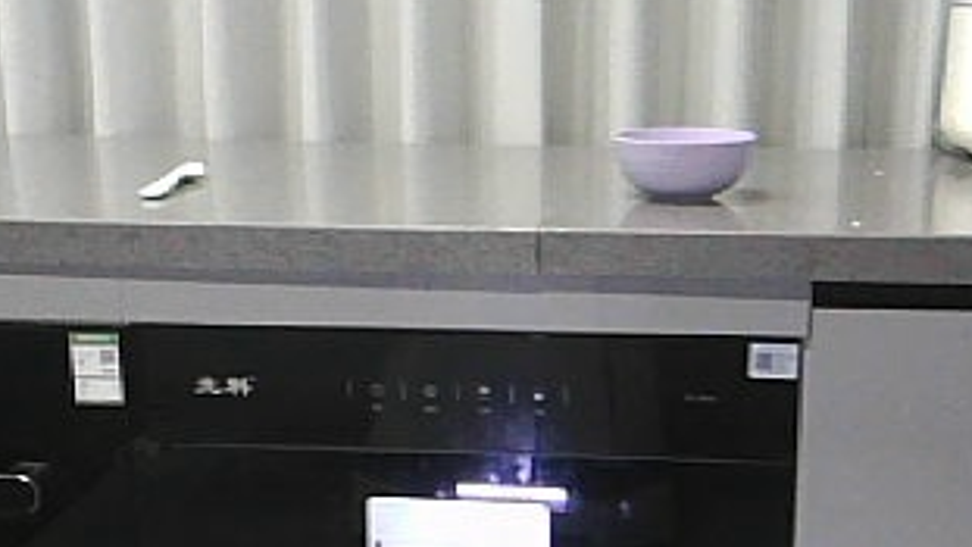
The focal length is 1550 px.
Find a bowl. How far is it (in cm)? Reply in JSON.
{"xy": [682, 164], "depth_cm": 136.0}
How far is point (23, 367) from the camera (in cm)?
134.9
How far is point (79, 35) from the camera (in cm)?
194.2
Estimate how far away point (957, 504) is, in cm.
129.7
